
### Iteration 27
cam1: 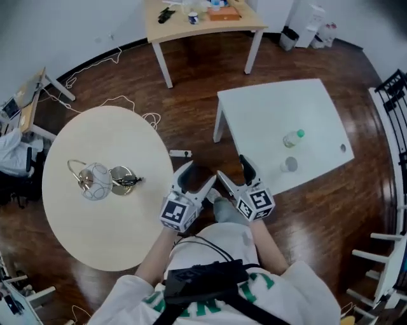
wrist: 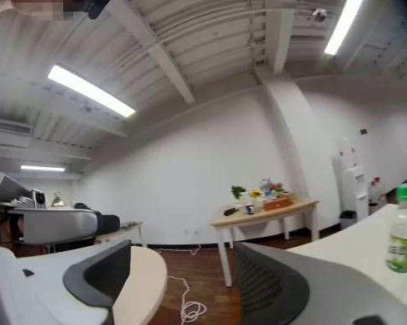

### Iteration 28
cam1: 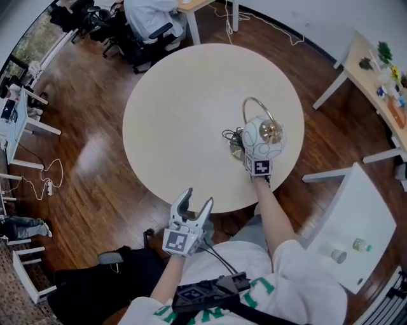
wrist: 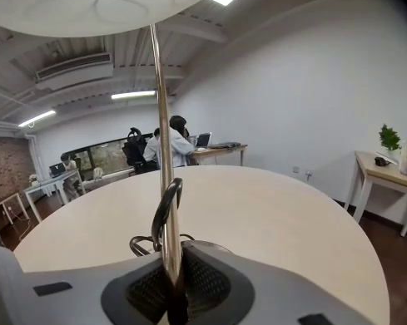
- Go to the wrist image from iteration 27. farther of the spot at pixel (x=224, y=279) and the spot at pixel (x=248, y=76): the spot at pixel (x=248, y=76)
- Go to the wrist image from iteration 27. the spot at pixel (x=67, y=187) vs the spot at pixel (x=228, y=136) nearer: the spot at pixel (x=228, y=136)
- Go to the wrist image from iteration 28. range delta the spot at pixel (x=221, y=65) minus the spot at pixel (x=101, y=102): -0.78 m
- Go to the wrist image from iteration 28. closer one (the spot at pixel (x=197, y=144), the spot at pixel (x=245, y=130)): the spot at pixel (x=197, y=144)
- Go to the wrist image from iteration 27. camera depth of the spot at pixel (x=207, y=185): 2.22 m
